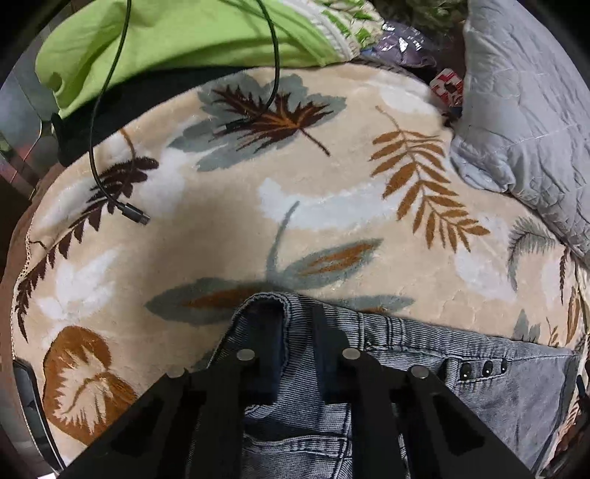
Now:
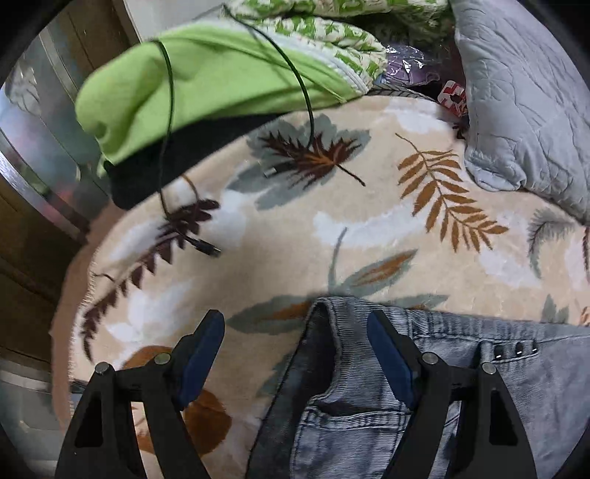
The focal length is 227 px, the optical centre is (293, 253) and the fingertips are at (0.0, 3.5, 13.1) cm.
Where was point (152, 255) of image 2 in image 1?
[82, 221]
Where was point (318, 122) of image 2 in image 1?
[286, 82]
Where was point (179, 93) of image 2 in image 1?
[136, 40]
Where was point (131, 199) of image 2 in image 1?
[72, 157]
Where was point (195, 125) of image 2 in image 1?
[146, 74]
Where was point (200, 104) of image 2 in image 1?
[154, 51]
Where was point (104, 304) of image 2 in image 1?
[35, 276]
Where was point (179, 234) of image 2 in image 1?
[107, 196]
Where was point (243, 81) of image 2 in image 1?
[207, 28]
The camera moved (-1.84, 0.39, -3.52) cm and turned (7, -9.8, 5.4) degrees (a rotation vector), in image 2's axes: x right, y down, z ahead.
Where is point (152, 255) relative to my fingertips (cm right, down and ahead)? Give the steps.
Same point in image 1: (82, 221)
Lens distortion: too large to triangulate
Estimated depth: about 19.9 cm
Right of the camera: about -14.4 cm
Down from the camera: about 0.2 cm
From the fingertips = (right, down, depth) - fingertips = (-14.4, 0.2, 19.9) - (0.0, 3.5, 13.1) = (-14.4, -3.3, 6.8) cm
Would the fingertips close on that exact spot? no
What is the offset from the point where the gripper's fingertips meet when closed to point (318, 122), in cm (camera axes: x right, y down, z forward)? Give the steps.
Same point in image 1: (286, 82)
Lens distortion: too large to triangulate
Estimated depth: about 25.0 cm
Right of the camera: about 3.0 cm
Down from the camera: about -16.5 cm
From the fingertips = (right, down, depth) - fingertips = (3.0, -16.5, 25.0) - (0.0, 3.5, 13.1) = (3.0, -20.0, 11.9) cm
Would the fingertips close on that exact spot? no
